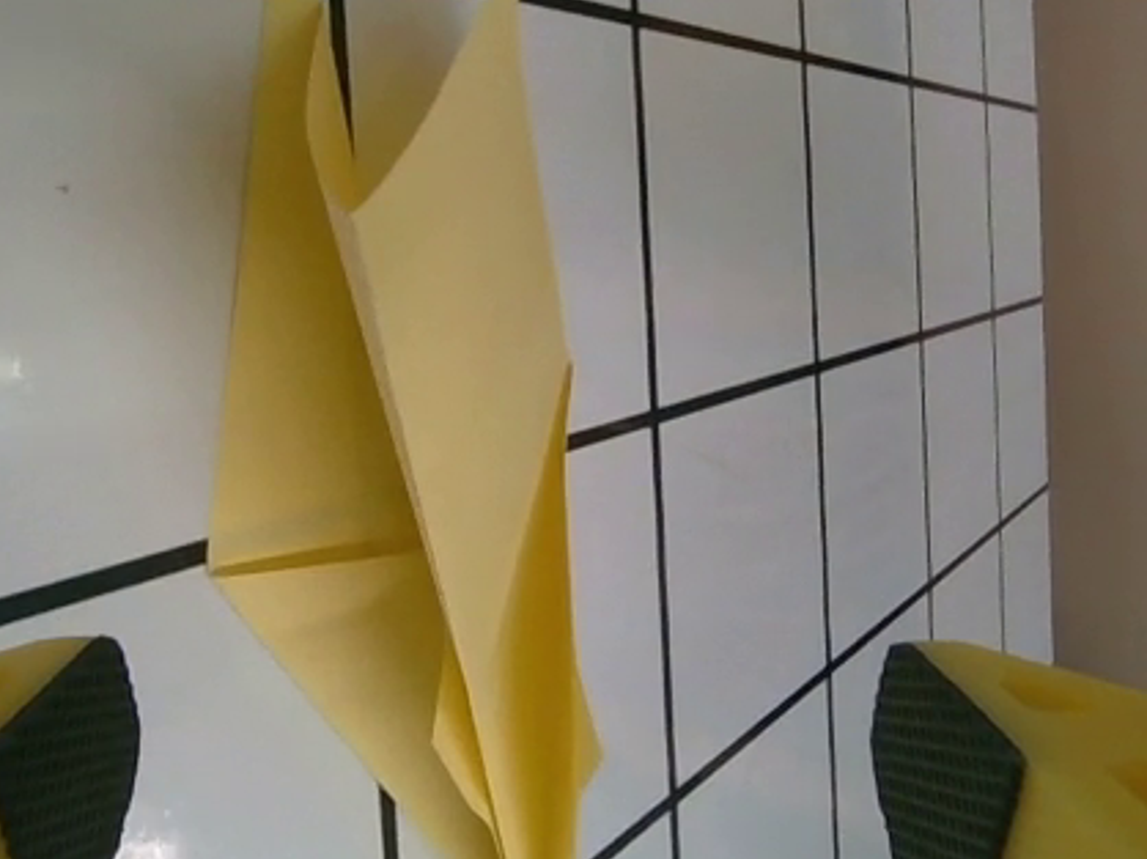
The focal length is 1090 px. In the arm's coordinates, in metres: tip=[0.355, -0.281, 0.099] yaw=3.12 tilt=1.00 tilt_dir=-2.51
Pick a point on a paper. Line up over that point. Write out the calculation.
Paper: pixel (388, 542)
Spot straight below the gripper: (7, 572)
Gap right in the image: about 0.073 m
Gap up in the image: about -0.004 m
Image right, in the arm's axes = (cos(yaw), sin(yaw)) = (cos(3.12), sin(3.12)) = (-1.000, 0.022)
Image up, in the arm's axes = (-sin(yaw), cos(yaw)) = (-0.022, -1.000)
Move = gap right * image right + gap up * image up = 0.073 * (-1.000, 0.022) + (-0.004) * (-0.022, -1.000) = (-0.073, 0.006) m
New position = tip + move = (0.355, -0.281) + (-0.073, 0.006) = (0.282, -0.275) m
Distance to move = sqrt((-0.073)^2 + 0.006^2) = 0.073 m
Lined up before moving (within 0.02 m)? 0.073 >= 0.02, so no
